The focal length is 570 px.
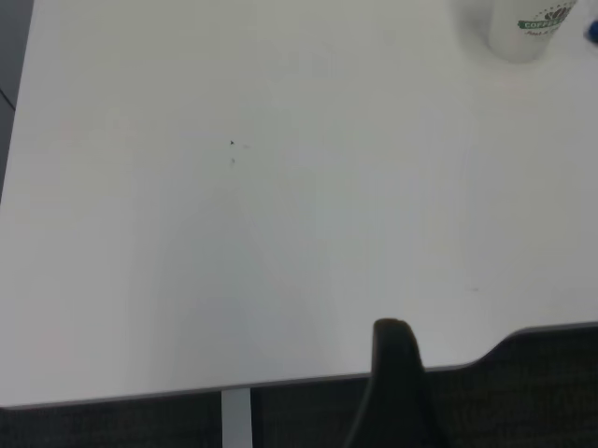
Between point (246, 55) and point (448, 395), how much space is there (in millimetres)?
981

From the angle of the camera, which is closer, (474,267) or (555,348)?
(474,267)

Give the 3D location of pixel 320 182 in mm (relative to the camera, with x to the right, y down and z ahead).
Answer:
(14, -46, 544)

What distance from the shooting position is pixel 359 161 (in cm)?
55.2

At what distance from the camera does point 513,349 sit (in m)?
1.360

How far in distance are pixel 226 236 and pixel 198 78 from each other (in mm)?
189

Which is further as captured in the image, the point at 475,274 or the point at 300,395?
the point at 300,395

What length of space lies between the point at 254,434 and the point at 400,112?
0.985 meters

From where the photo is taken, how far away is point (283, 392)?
1372 millimetres

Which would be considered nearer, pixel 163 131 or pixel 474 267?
pixel 474 267

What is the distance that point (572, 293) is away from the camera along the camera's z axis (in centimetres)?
48.6

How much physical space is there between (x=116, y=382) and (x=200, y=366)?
68 mm

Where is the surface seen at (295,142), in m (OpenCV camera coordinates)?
(-0.010, -0.088, 0.565)

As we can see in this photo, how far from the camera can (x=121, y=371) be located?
18.50 inches

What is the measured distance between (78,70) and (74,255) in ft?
0.716

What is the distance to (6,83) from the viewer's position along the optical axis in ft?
3.320

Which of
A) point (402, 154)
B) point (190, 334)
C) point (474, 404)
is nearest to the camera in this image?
point (190, 334)

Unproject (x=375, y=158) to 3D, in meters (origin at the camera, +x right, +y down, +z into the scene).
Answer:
(0.068, -0.071, 0.553)

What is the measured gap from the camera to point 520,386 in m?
1.321

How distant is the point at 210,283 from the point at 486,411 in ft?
3.292

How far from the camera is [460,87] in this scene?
1.928ft

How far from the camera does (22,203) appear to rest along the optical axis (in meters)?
0.544

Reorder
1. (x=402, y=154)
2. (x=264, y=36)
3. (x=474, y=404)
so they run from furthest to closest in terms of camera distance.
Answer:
(x=474, y=404)
(x=264, y=36)
(x=402, y=154)
